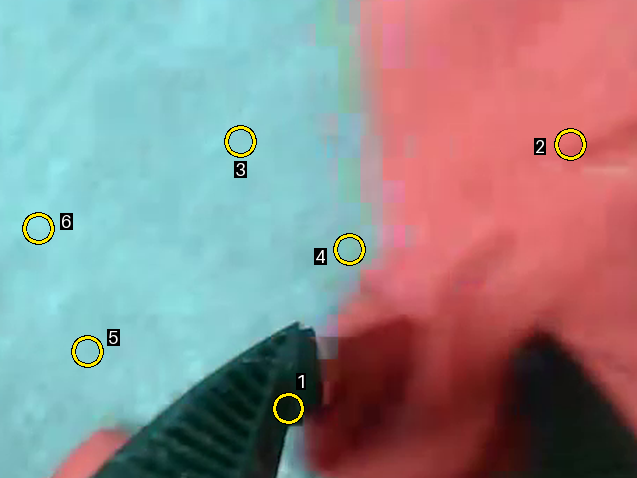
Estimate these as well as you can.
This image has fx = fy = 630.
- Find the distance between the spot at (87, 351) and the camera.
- 5 inches.
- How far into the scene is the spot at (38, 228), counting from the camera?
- 5 inches.
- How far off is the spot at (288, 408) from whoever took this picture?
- 5 inches.
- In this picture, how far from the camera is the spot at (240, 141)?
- 5 inches.
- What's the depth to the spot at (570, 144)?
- 4 inches.
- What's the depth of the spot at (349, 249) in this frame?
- 5 inches.
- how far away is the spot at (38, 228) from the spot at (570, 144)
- 4 inches.
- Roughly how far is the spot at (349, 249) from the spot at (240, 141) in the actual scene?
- 1 inch.
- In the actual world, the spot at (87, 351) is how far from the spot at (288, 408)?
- 2 inches.
